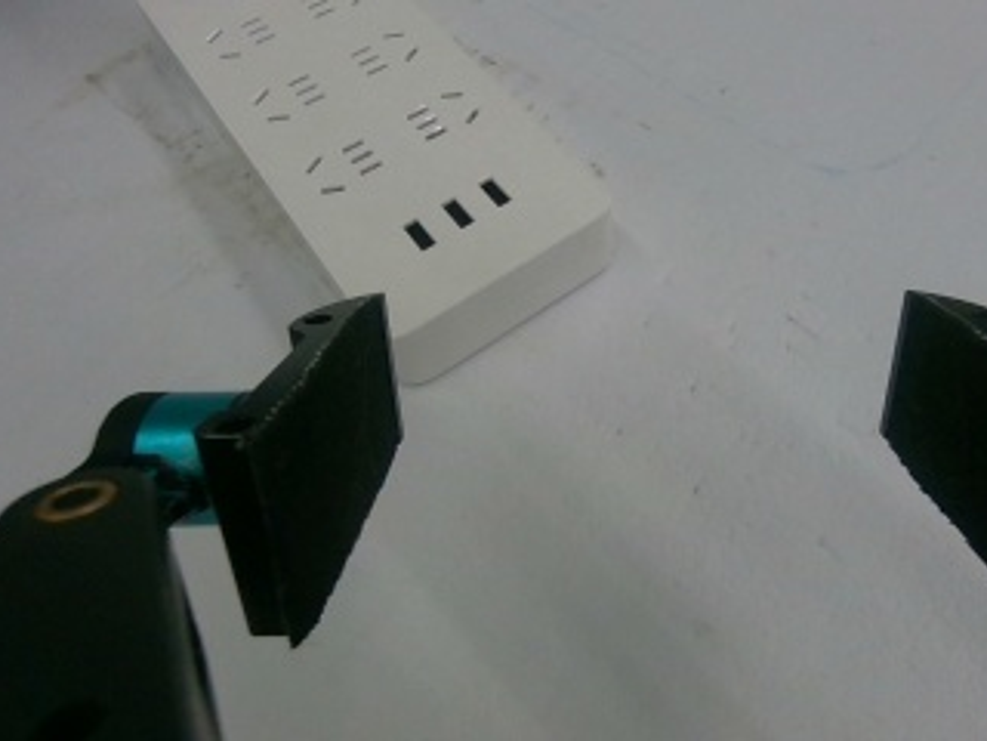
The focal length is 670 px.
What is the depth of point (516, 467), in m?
0.201
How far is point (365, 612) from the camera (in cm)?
18.2
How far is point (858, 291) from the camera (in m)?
0.230
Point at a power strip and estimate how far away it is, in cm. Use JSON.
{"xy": [445, 208], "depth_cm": 21.1}
